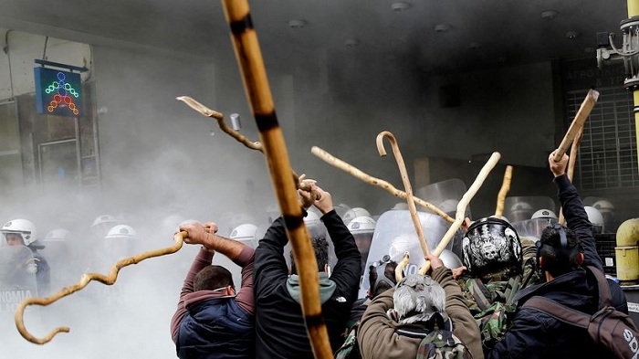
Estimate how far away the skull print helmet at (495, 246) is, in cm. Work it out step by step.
Edge pixels: (461, 248), (522, 248)
Real span ~ 23.8 cm
Span in the image = 522 - 461 = 61 px
Focal length ~ 780 px
Depth = focal length * real span / span in the image = 780 * 23.8 / 61 = 304.3 cm
